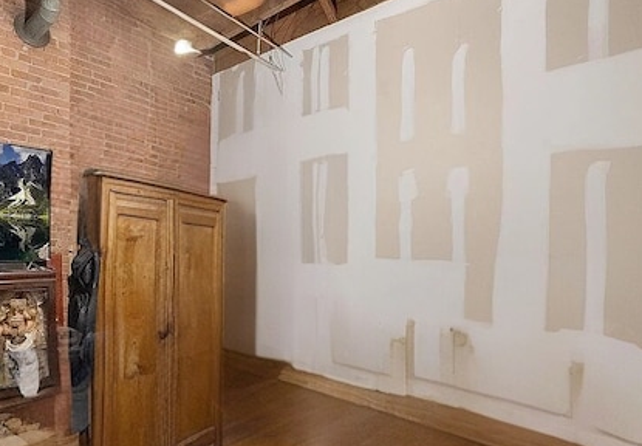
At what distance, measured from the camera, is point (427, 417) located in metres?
2.71

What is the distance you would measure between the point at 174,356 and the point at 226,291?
5.42 feet

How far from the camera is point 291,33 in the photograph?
3521mm

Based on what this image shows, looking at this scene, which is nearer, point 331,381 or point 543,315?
point 543,315

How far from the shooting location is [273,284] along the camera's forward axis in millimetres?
3556

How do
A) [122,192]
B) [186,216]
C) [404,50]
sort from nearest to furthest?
[122,192] < [186,216] < [404,50]

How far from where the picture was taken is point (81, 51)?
2.40m

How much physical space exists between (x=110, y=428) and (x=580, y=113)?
2932 millimetres

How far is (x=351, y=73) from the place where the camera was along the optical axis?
3248 millimetres

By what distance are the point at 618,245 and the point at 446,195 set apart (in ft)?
3.09

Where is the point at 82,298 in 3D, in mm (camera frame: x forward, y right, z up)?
(1858, -1167, -370)

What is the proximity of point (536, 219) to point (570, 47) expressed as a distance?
36.8 inches

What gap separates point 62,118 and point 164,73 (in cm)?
95

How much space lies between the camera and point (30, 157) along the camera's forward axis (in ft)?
6.92

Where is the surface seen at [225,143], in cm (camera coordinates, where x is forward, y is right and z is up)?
(385, -93, 73)

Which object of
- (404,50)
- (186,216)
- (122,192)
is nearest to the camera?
(122,192)

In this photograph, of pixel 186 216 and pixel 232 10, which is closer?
pixel 186 216

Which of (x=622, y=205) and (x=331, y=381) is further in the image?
(x=331, y=381)

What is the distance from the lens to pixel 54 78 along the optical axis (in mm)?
2270

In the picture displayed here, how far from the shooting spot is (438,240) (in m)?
2.76

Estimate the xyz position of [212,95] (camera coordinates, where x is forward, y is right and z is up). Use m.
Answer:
(3.83, -1.03, 1.17)

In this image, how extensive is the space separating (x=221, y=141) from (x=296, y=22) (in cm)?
120

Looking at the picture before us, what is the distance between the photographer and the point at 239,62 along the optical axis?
3670 mm
